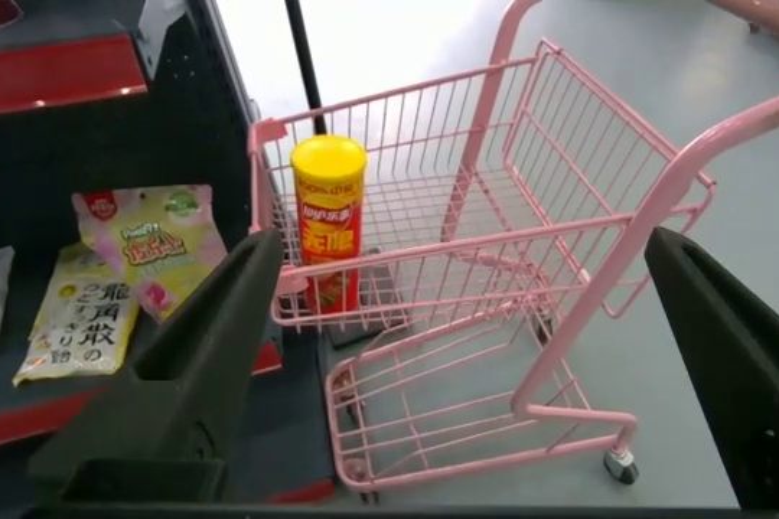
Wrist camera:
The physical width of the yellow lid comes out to 6.6 centimeters.
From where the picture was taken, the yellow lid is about 42.8 centimeters away.
